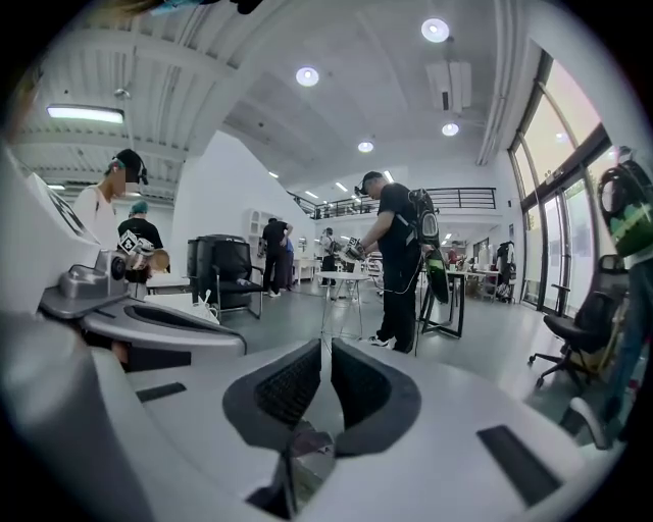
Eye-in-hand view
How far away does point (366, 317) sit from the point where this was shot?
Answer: 2.09 m
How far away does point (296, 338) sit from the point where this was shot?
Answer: 1.43 m
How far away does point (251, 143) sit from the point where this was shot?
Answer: 5.31 m
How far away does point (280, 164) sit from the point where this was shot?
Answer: 6.79 m
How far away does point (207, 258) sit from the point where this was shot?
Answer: 1.70 m
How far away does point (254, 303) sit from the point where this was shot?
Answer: 2.29 m
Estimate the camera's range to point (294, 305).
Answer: 2.47 m
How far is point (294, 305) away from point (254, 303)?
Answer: 0.64 m
